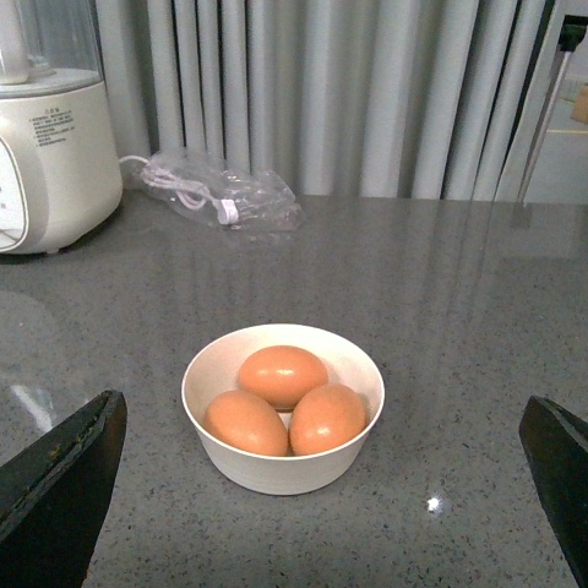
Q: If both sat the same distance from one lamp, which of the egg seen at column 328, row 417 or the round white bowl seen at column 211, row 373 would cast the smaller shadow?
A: The egg
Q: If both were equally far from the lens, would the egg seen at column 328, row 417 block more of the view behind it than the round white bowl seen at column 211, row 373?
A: No
